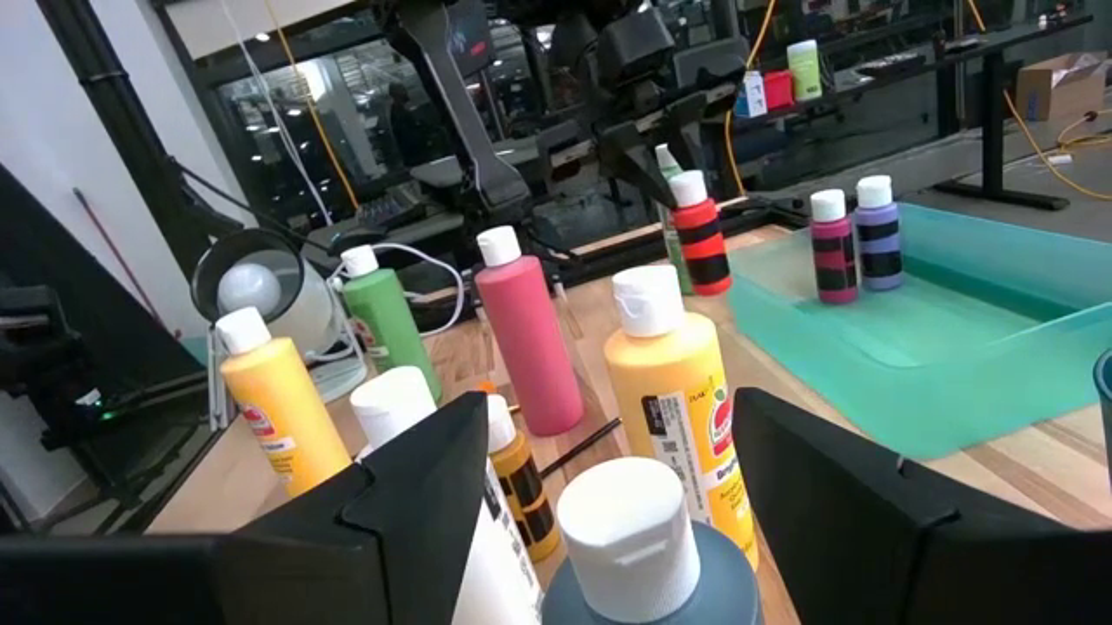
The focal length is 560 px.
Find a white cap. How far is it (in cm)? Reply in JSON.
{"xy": [622, 518], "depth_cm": 11.0}
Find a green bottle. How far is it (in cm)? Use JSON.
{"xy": [376, 304], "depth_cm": 50.2}
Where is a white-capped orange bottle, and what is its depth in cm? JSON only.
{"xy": [662, 349], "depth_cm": 22.7}
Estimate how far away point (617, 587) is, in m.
0.111
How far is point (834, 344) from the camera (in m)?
0.337
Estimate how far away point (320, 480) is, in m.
0.407
